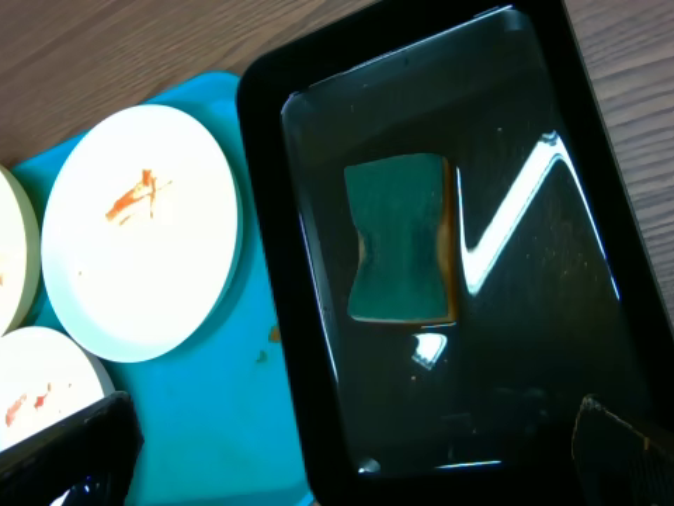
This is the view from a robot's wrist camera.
Which way must the green sponge move to reach the white plate at [141, 222], left or right? left
gripper goes 10 cm forward, fingertips short of the green sponge? (yes/no) yes
